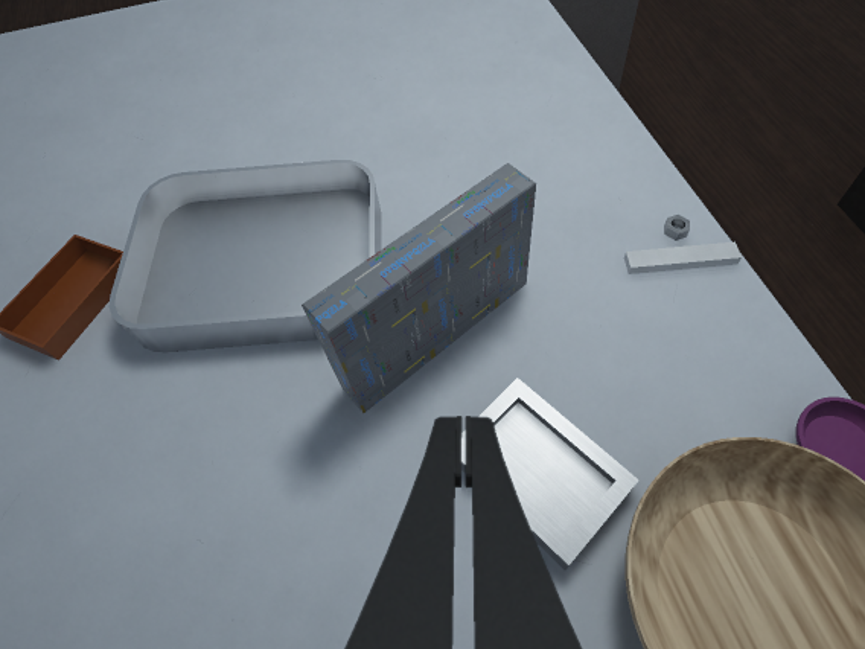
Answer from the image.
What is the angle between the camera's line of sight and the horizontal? 59 degrees.
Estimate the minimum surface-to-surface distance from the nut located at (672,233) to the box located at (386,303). 11.3 centimetres.
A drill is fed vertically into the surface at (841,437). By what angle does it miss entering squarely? 0 degrees.
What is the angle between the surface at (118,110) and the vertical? 90 degrees.
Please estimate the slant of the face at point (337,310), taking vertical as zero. 90 degrees.
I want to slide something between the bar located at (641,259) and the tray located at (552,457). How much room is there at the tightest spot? 12.1 centimetres.
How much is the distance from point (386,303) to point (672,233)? 23.7 centimetres.
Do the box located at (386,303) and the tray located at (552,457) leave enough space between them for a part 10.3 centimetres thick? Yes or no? No.
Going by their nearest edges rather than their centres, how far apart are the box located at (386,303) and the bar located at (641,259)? 7.3 centimetres.
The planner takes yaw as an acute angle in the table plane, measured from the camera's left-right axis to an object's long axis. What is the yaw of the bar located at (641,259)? 3 degrees.
